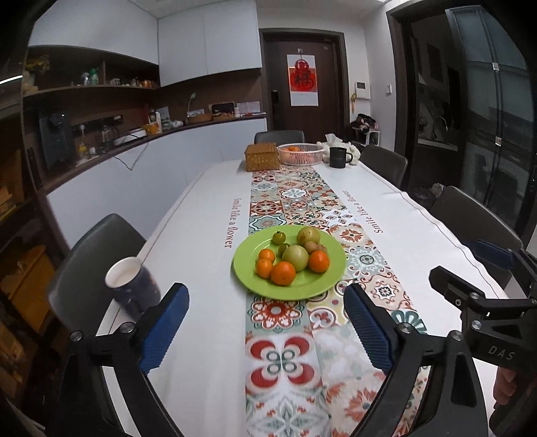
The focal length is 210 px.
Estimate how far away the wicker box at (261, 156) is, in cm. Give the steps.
True size ≈ 15.0 cm
Endpoints: (245, 158), (277, 155)
Size in pixels = sqrt((277 - 245)^2 + (158 - 155)^2) = 32 px
Depth = focal length * true size / size in pixels = 210 * 15.0 / 32 = 98.4 cm
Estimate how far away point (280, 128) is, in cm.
223.0
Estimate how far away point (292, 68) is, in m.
1.834
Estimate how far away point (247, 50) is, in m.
1.371
